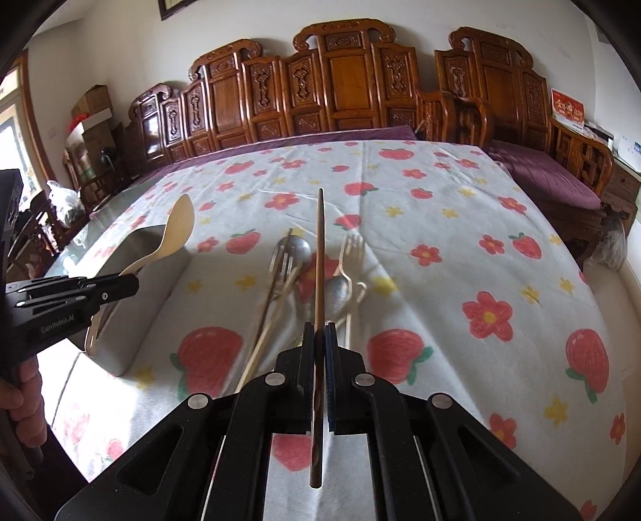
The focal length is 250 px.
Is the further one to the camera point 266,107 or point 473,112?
point 266,107

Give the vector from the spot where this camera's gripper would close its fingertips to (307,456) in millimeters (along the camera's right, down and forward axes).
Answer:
(-9, 90, 4)

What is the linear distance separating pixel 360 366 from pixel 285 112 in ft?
4.41

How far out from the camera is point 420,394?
153mm

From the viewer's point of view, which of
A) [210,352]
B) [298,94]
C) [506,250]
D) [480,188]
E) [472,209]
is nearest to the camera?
[210,352]

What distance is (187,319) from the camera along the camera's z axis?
0.777 ft

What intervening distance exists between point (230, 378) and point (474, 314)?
0.22 metres

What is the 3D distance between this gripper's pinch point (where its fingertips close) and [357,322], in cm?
8.1

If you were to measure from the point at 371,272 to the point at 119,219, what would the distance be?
2.338ft

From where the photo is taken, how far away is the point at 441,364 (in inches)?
6.50

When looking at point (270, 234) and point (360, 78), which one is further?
point (360, 78)

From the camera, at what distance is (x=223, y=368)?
19.2 cm

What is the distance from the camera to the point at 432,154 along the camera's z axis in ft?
1.51

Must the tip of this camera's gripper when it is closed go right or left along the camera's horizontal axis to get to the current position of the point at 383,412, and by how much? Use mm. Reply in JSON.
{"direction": "right", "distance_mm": 18}

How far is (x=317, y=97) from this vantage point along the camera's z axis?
1.03 m

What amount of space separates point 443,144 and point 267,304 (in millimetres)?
584

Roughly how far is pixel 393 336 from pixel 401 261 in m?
0.09

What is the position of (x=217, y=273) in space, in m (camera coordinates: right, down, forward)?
(-0.123, 0.004, 0.282)

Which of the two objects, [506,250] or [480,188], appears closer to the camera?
[506,250]

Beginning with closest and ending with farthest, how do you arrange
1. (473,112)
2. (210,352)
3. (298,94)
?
(210,352) → (473,112) → (298,94)

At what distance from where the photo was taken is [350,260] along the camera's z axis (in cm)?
25.7

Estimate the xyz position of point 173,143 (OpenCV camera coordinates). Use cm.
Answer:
(-99.3, -86.4, 130.5)

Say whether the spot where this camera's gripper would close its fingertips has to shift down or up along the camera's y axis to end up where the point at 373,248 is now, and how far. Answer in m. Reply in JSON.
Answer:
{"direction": "up", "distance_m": 0.061}

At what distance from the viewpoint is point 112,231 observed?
0.48m

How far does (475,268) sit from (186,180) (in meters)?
0.70

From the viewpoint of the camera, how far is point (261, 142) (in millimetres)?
1187

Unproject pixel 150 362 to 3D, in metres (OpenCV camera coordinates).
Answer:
(-0.177, 0.096, 0.201)
